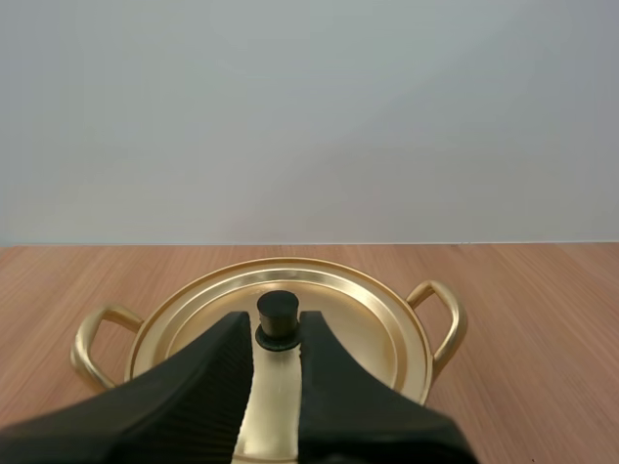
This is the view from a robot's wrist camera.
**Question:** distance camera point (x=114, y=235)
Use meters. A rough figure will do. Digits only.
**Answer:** 0.44

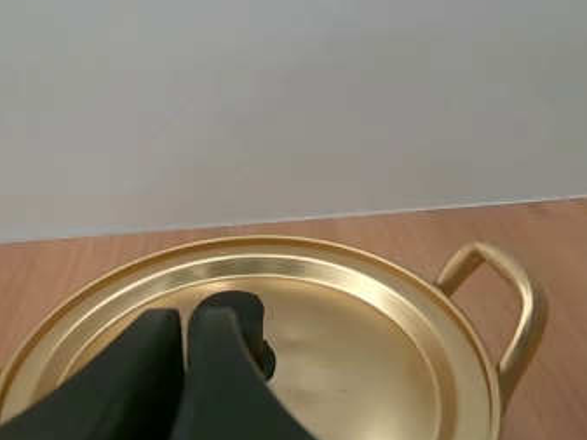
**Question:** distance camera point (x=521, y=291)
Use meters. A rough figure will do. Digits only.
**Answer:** 0.24

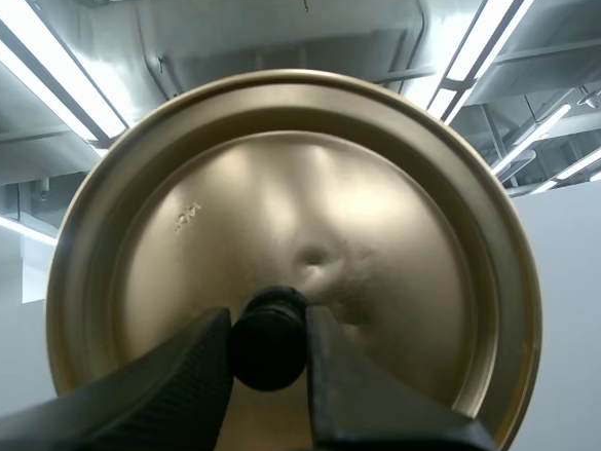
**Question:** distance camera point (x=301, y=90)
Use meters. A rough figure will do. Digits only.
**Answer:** 0.16

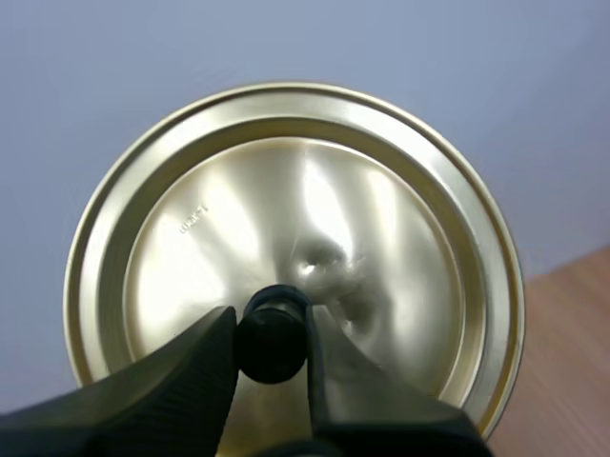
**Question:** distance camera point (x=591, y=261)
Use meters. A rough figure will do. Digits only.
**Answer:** 0.53

